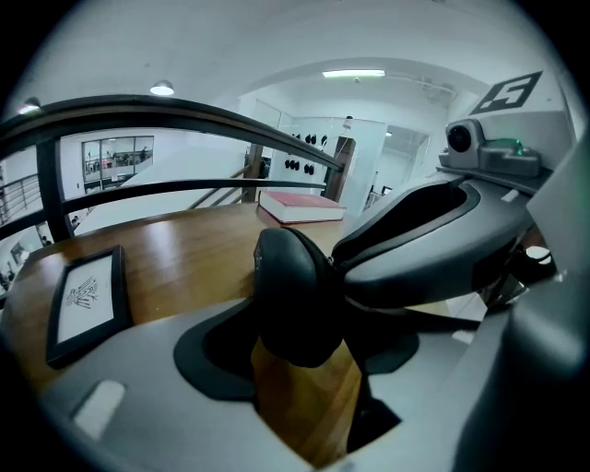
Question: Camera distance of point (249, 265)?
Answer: approximately 0.193 metres

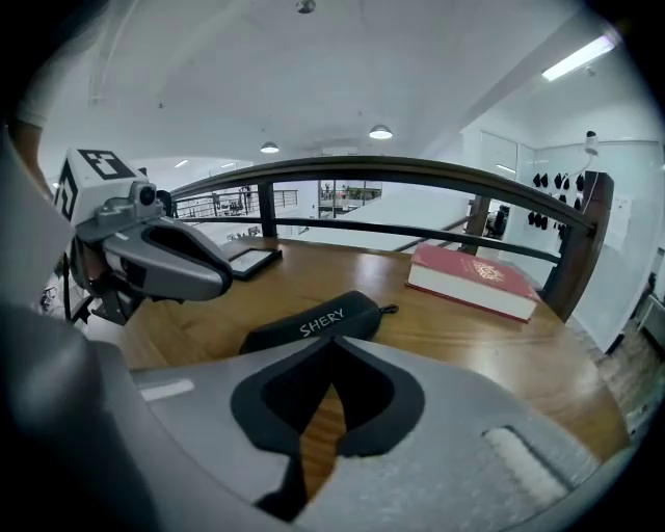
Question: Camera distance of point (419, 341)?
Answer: approximately 0.176 metres

